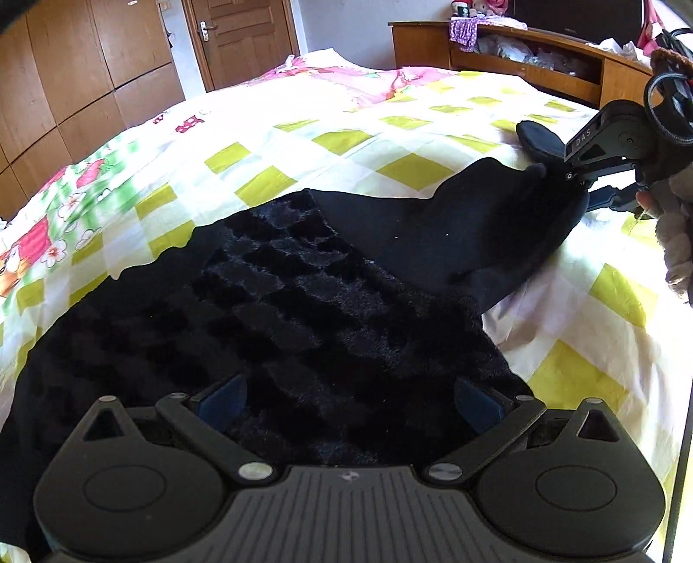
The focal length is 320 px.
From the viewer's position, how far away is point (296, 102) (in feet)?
1.501

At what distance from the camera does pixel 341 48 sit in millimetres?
1945

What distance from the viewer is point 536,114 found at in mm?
419

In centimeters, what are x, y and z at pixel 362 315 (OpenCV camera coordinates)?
(0.7, 1.0, 19.1)

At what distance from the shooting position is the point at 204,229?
0.907 feet

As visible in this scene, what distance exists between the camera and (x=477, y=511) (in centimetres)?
4.7

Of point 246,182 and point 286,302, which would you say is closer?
point 286,302

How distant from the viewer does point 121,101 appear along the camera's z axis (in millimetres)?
1306

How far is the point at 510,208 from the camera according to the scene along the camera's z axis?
8.28 inches

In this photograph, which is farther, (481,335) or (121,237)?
(121,237)

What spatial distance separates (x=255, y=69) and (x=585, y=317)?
291.0 centimetres

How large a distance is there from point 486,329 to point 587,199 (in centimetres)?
14.8

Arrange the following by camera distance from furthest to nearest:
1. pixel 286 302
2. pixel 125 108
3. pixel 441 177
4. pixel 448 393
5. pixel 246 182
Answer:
pixel 125 108, pixel 246 182, pixel 441 177, pixel 286 302, pixel 448 393

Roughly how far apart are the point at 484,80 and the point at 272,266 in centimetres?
62.6

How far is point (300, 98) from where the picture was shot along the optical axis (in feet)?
1.521

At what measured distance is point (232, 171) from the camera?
35.1cm

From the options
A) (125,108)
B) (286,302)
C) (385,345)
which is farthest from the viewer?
(125,108)

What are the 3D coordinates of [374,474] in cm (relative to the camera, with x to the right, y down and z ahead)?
(0.5, 3.6, 5.9)

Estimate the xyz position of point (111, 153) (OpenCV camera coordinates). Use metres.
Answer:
(-0.522, -0.320, 0.506)

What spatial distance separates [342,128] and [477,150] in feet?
0.558

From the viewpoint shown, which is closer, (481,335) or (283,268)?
(481,335)

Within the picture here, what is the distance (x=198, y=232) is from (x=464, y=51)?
4.018ft

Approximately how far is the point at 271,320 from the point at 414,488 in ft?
0.527
